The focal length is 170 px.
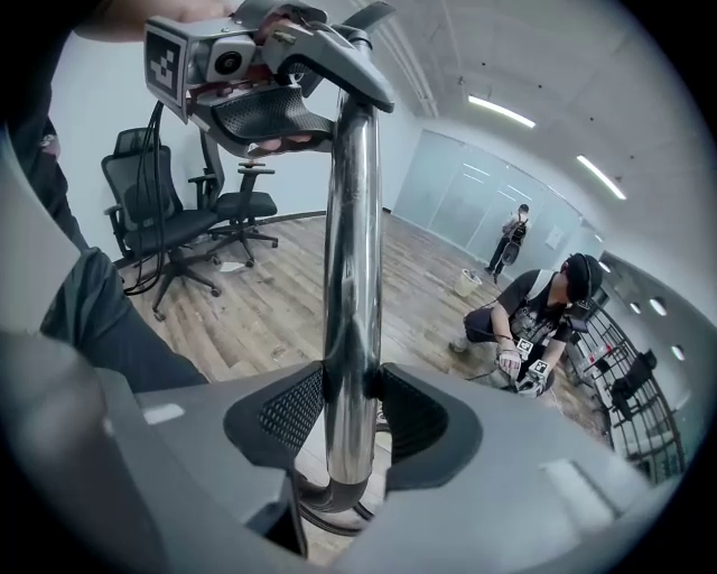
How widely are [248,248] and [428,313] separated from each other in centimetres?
166.1

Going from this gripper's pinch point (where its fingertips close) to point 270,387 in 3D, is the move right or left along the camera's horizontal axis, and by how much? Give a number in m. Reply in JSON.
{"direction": "left", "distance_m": 0.032}

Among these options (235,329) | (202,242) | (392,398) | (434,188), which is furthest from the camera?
(434,188)

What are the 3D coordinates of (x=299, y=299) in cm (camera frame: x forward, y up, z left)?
(116.3, -12.8, 38.4)

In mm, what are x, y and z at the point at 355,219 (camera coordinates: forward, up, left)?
(103, 40, -1)

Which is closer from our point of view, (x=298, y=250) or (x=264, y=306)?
(x=264, y=306)

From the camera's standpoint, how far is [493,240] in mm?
3244

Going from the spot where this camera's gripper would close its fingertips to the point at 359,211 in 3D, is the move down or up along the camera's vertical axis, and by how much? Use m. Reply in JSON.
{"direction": "up", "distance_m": 0.098}

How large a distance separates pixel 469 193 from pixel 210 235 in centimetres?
483.0

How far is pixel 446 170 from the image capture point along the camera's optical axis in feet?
10.91

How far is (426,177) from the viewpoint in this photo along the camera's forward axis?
3.64m

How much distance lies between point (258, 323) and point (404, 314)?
3.529 ft

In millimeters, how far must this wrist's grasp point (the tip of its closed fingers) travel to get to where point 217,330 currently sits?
1050

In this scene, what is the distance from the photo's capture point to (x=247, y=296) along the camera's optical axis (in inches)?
40.99

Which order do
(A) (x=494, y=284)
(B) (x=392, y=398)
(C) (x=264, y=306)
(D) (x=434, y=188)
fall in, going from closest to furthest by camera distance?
(B) (x=392, y=398)
(C) (x=264, y=306)
(A) (x=494, y=284)
(D) (x=434, y=188)

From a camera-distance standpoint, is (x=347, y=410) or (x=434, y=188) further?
(x=434, y=188)

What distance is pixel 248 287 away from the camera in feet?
3.62

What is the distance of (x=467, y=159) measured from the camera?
2.96 meters

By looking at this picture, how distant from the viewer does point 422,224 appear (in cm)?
409.4

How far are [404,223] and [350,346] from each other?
4362 millimetres

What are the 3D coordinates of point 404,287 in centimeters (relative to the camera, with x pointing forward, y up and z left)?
(165.1, -5.6, -51.3)

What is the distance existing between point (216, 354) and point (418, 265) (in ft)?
7.41

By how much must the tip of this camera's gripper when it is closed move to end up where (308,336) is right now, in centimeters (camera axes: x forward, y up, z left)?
(84.5, -27.1, 25.9)

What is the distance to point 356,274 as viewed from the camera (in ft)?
0.33

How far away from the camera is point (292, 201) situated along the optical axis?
212.4 cm

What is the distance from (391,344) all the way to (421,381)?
1.08 meters
